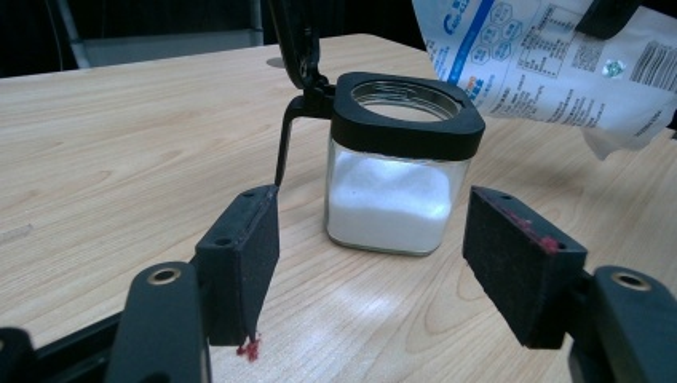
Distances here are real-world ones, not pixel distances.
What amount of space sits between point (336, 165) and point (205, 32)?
5.387 feet

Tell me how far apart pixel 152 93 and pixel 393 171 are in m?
0.304

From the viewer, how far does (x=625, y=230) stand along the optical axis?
0.778 ft

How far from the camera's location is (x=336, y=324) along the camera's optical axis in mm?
164

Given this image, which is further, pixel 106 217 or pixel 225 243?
pixel 106 217

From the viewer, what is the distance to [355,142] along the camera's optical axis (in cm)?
16.0

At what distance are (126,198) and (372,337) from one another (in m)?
0.177

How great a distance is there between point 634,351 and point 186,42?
1.765 metres

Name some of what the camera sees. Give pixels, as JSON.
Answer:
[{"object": "square glass jar", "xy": [391, 163]}]

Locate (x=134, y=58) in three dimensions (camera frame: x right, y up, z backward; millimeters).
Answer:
(-846, 555, -1426)

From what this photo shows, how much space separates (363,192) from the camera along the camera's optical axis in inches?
7.14

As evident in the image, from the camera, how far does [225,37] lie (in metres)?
1.602

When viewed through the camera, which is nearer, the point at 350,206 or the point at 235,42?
the point at 350,206

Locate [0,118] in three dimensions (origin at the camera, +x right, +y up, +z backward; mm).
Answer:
(-285, 62, -290)

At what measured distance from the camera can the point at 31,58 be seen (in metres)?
1.327

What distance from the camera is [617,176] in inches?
11.69

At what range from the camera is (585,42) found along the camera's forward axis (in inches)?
8.67

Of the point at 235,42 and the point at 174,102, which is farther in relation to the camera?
the point at 235,42
